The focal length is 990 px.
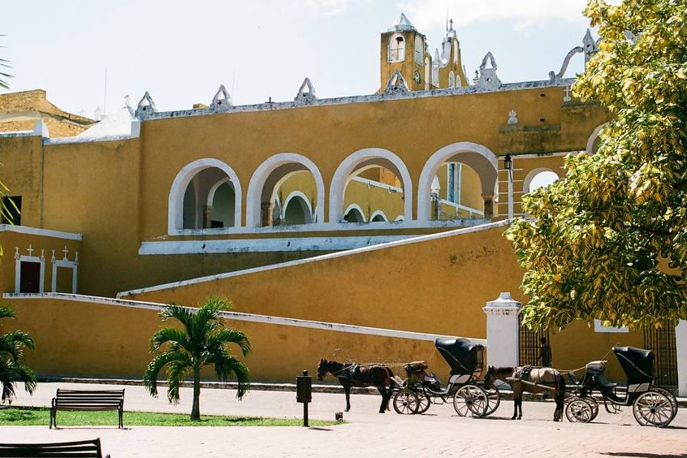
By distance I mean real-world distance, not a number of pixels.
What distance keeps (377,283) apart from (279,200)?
45.8 feet

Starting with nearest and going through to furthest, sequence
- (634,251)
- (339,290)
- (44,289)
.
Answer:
(634,251) < (339,290) < (44,289)

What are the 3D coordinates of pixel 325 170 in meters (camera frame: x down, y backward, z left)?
(-1.55, -26.01, 0.48)

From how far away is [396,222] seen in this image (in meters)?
24.6

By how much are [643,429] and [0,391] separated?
11331 millimetres

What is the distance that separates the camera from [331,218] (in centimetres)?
2578

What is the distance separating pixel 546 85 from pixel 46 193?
14661 mm

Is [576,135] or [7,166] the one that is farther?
[7,166]

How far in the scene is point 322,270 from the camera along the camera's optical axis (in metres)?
21.2

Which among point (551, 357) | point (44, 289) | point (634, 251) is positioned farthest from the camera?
point (44, 289)

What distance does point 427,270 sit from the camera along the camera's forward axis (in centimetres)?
2028

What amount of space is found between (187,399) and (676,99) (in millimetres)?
10151

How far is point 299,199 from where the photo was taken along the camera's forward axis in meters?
36.3

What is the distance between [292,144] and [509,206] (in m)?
6.56

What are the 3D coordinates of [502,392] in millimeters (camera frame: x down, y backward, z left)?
(2777, -16781, -2694)

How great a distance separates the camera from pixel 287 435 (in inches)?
438

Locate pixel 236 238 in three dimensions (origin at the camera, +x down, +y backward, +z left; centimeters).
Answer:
(25, -2657, 288)

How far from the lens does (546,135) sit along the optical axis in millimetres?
23549

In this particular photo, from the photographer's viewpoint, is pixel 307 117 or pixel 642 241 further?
pixel 307 117

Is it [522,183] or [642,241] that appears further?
[522,183]

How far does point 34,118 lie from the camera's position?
125 feet

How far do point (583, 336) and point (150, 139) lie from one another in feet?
48.2

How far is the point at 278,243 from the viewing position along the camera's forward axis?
25.7 m
